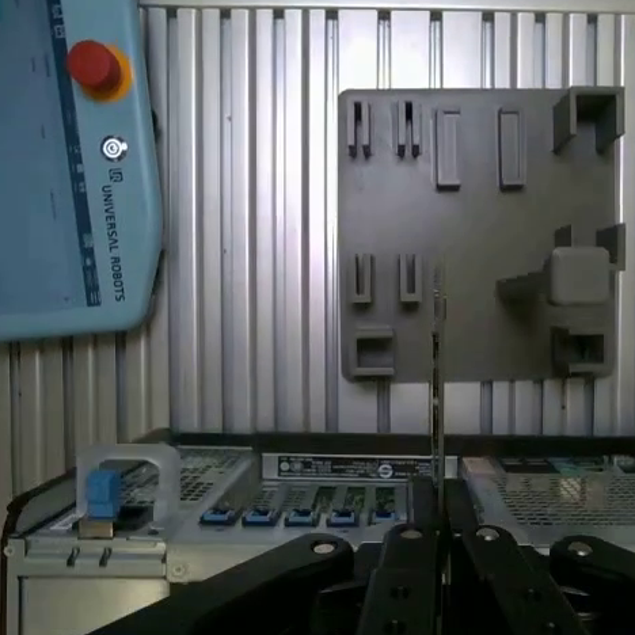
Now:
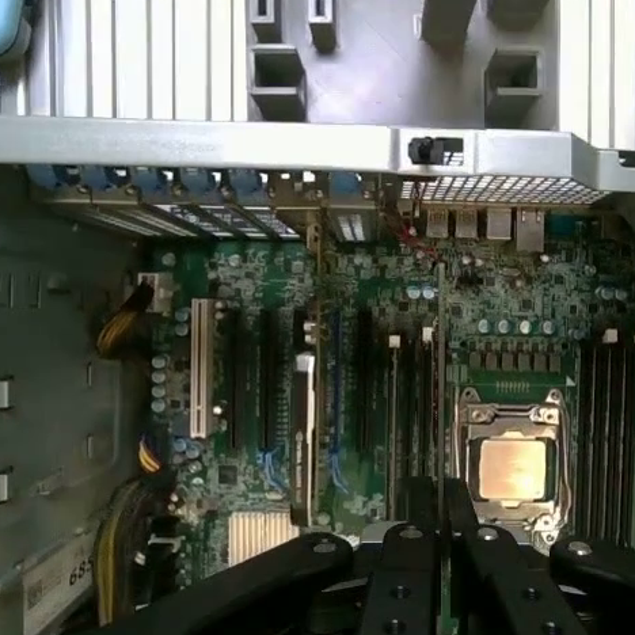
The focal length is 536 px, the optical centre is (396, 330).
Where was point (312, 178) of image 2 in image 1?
hidden
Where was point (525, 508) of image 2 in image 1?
out of view
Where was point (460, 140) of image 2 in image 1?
hidden
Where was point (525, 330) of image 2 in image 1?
hidden
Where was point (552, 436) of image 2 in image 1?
out of view
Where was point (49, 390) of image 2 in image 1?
out of view
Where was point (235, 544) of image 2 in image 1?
out of view
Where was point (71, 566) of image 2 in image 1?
out of view
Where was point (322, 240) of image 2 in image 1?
hidden
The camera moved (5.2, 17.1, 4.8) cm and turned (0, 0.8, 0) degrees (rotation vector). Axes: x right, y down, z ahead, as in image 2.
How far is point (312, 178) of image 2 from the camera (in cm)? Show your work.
Same point in image 1: hidden, so can't triangulate
Estimated depth ≈ 23.0 cm
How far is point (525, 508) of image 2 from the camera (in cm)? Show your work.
Same point in image 1: out of view, so can't triangulate
Estimated depth ≈ 34.3 cm
